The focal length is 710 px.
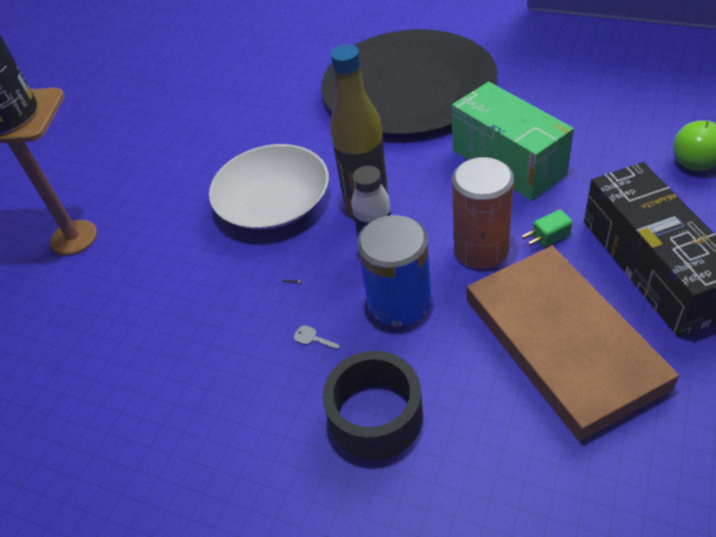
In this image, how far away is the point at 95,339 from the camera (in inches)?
33.13

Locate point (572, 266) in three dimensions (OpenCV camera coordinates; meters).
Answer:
(0.239, -0.002, 0.795)

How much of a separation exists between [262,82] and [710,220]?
27.35 inches

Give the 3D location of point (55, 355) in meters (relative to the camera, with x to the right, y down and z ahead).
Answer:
(-0.354, 0.102, 0.833)

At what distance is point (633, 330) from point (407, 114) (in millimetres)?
477

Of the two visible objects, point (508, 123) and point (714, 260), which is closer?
point (714, 260)

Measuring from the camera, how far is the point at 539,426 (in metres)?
0.704

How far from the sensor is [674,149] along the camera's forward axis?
2.956 ft

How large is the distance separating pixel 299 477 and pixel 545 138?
0.491 meters

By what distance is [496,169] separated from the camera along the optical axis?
0.775 metres

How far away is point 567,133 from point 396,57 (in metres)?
0.379

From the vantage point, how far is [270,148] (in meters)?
0.987

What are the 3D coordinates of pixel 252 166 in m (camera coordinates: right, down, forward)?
(-0.147, -0.142, 0.988)

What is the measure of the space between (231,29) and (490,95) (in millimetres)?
561

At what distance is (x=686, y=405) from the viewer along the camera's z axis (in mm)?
701

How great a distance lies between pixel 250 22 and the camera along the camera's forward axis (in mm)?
1278

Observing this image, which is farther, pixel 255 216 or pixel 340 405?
pixel 255 216

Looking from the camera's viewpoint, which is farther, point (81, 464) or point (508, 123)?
point (508, 123)

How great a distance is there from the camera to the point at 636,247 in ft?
2.536

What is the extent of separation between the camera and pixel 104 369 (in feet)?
2.661

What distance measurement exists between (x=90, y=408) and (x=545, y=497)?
48.5cm
